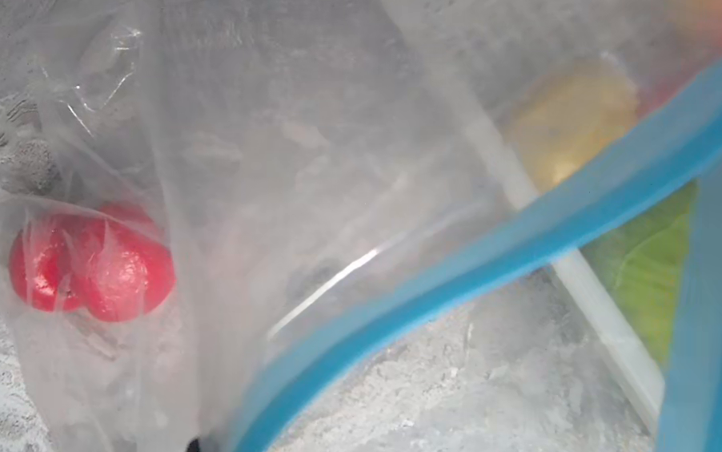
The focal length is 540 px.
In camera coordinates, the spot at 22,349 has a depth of 32.0 cm.
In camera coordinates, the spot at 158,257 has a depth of 32.8 cm.
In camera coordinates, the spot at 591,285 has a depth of 27.2 cm.
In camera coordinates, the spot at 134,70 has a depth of 35.3 cm.
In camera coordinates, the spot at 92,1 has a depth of 35.4 cm.
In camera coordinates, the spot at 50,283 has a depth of 30.5 cm.
